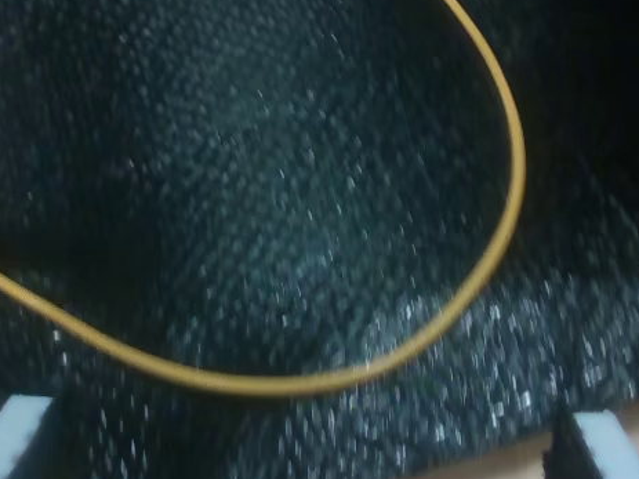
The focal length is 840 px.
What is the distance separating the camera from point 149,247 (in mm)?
440

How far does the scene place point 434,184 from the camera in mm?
444

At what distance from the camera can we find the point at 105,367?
0.41 m

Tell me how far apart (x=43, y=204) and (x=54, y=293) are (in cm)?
5.4

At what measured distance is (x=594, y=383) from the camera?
1.298ft

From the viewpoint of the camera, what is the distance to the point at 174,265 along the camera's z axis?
17.09 inches

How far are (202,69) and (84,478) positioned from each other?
233 mm

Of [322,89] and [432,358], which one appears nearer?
[432,358]

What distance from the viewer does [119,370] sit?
41.2 cm

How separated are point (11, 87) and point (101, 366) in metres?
0.18

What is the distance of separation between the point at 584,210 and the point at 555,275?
0.131 feet

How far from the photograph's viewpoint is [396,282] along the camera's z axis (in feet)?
1.38

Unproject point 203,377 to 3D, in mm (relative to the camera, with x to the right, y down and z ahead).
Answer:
(-56, 66, 408)

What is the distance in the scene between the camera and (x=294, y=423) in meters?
0.40

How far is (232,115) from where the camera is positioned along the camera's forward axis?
472 millimetres

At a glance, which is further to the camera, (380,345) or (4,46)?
(4,46)

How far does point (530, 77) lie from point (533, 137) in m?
0.04

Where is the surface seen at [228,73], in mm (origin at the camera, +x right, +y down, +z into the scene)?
(-53, -96, 486)

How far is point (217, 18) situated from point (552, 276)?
0.25 meters

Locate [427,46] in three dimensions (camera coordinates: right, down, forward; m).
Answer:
(0.062, -0.112, 0.485)

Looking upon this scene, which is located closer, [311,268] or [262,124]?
[311,268]
